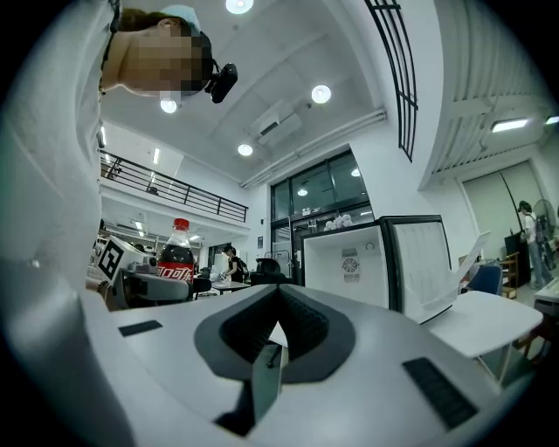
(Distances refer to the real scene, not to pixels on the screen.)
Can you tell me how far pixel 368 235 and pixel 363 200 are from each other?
113.73 inches

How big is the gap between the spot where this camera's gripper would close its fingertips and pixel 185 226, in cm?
20.4

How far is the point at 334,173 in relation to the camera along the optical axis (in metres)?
3.639

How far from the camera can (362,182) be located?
302.0 cm

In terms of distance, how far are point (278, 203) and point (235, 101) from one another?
3.525 m

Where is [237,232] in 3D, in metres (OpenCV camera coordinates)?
(-1.662, 0.467, 4.911)

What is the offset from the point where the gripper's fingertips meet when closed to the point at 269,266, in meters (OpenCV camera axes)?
(-0.107, 0.428, 1.217)

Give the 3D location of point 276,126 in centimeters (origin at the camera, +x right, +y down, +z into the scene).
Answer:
(-11.3, -267.4, 326.8)

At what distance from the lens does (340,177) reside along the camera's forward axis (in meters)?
3.494

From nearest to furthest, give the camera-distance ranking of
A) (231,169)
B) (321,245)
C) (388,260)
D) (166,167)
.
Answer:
(388,260) → (321,245) → (166,167) → (231,169)

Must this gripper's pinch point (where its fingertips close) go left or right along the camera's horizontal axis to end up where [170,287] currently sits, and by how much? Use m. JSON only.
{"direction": "left", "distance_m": 0.144}

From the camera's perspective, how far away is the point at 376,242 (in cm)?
63.2

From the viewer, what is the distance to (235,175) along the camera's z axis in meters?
5.031

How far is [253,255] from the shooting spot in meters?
4.687

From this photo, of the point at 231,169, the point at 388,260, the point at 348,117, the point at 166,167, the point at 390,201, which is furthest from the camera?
the point at 231,169

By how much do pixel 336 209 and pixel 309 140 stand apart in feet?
7.326

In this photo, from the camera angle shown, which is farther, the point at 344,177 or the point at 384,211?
the point at 344,177

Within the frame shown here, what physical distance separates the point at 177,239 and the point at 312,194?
162.96 inches

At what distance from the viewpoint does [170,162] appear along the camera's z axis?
330.3 cm

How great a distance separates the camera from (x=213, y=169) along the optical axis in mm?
4410

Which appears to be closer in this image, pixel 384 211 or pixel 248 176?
pixel 384 211

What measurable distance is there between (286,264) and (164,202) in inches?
162.59

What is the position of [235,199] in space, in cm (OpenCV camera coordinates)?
(-176.8, -82.7, 499.1)

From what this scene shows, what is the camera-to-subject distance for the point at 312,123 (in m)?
3.225

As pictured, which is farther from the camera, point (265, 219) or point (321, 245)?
point (265, 219)

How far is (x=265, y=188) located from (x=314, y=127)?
2729 mm

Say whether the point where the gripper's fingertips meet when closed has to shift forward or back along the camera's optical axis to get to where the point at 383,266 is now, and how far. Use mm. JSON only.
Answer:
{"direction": "forward", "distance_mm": 335}
